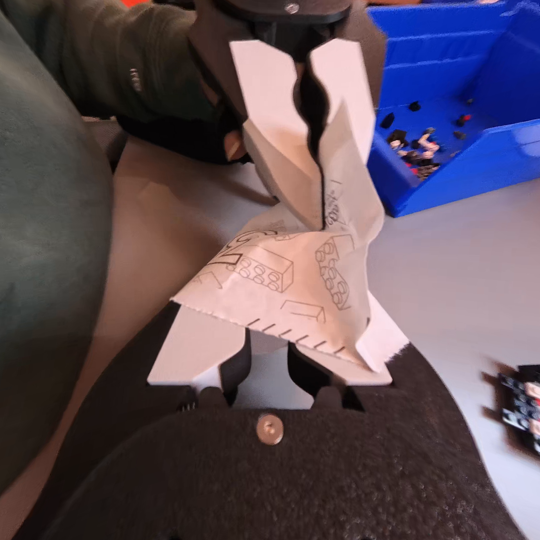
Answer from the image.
Range to the spot at pixel (152, 52)?
Answer: About 0.194 m.
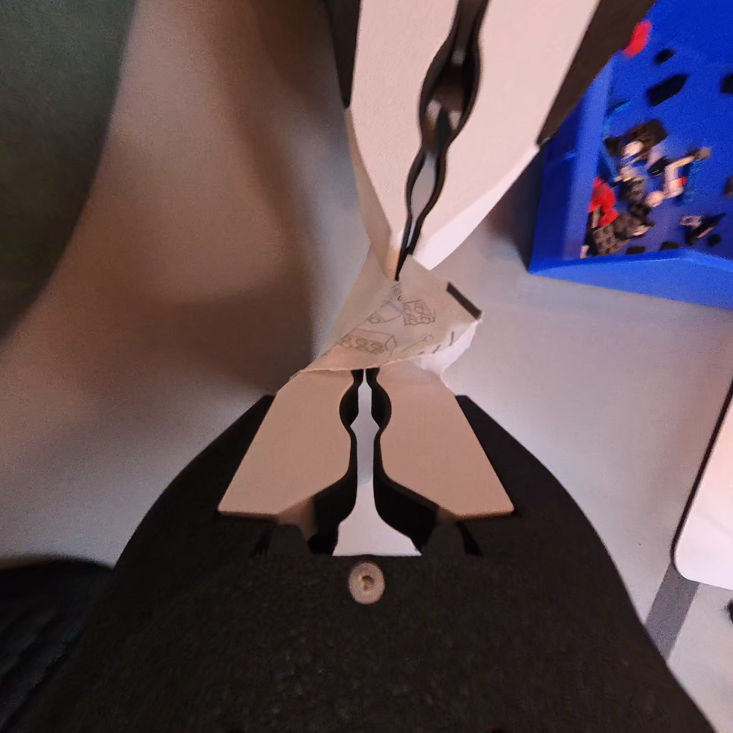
Range to the spot at pixel (543, 381)?
Answer: About 0.244 m.
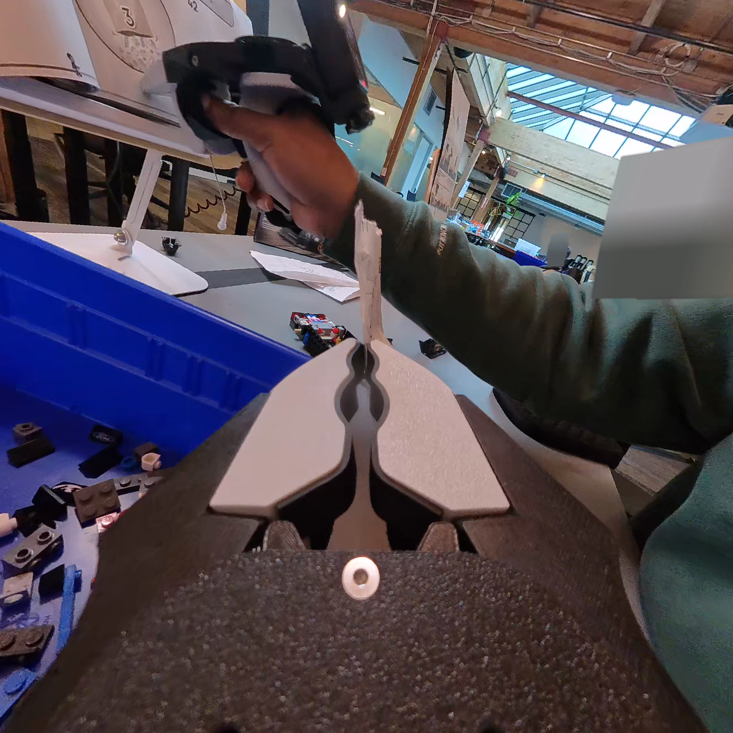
Range to the spot at pixel (4, 56)?
Answer: About 0.169 m.
